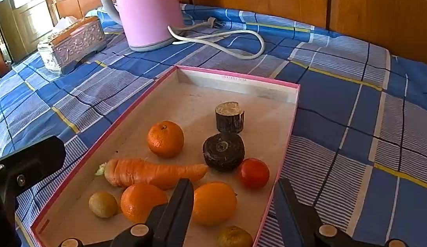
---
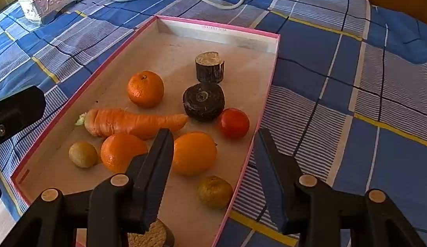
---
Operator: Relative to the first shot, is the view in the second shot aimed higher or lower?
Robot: Lower.
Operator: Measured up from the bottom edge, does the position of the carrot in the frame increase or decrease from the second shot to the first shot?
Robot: Decrease.
